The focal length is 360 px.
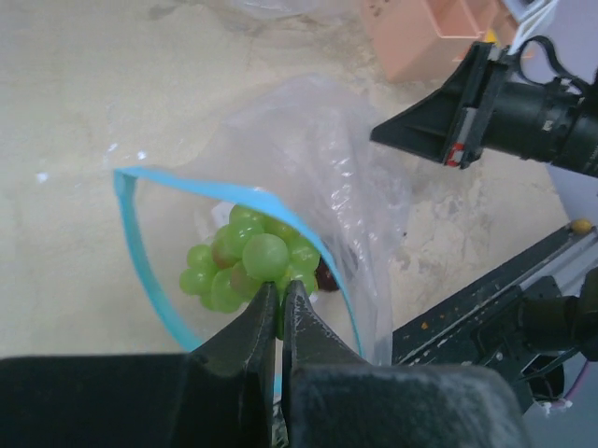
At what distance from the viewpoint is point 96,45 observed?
1.001 ft

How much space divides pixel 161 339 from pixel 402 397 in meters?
0.27

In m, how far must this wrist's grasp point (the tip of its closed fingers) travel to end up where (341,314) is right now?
0.21

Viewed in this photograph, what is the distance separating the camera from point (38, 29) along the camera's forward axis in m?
0.29

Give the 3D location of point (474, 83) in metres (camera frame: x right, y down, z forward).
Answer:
(0.136, -0.115, 0.287)

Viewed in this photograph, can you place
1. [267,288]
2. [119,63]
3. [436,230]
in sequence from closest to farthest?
1. [267,288]
2. [119,63]
3. [436,230]

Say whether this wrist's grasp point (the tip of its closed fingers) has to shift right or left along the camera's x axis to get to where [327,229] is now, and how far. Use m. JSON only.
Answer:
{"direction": "right", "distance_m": 0.032}

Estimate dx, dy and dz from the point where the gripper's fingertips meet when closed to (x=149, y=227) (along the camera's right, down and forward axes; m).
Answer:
(-0.114, -0.025, 0.139)

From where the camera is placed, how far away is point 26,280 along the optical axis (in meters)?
0.24

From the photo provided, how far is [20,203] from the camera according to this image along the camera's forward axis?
250 millimetres

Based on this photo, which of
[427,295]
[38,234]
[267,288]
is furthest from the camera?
[427,295]

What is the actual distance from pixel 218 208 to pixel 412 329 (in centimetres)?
23.8

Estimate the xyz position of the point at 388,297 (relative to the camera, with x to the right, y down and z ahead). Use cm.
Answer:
(8.9, 7.4, 38.2)

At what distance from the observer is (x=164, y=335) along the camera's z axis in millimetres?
272

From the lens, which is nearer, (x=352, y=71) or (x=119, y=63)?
(x=119, y=63)

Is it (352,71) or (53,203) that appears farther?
(352,71)

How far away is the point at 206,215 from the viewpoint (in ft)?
1.02

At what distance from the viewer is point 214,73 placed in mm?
354

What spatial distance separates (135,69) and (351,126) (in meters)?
0.23

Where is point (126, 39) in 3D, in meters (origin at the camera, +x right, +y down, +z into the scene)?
(-0.158, -0.167, 0.320)

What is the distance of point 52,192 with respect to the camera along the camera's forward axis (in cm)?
26.1

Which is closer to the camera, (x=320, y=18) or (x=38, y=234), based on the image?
(x=38, y=234)

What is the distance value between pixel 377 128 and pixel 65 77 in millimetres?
273

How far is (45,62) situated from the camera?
0.926 ft

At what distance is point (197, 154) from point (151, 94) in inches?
2.56

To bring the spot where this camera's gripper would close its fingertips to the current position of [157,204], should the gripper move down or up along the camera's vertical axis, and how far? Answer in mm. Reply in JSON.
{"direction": "up", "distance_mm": 43}

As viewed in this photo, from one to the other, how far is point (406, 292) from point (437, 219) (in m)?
0.11
